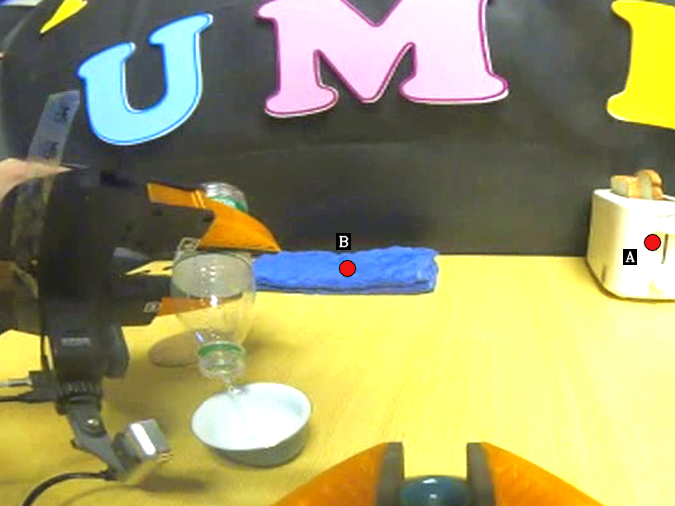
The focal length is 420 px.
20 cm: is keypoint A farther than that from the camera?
Yes.
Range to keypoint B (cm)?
66.8
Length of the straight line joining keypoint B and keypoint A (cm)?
45.9
